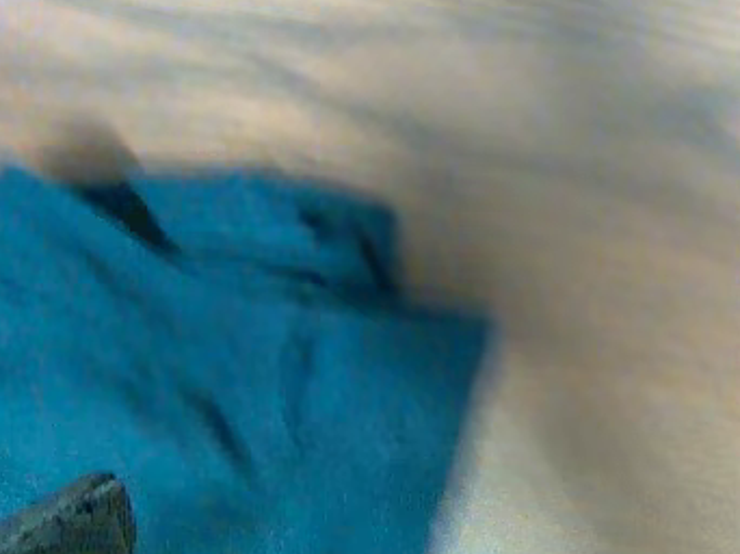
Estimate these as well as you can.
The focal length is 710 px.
Operator: Would the garment at column 152, row 330 remain out ahead of the end effector after it moves 9 centimeters forward? Yes or no?
Robot: Yes.
Operator: What left-right shift would put the TCP in line with the garment at column 152, row 330 (cm)?
Robot: 11.2 centimeters to the left, approximately.
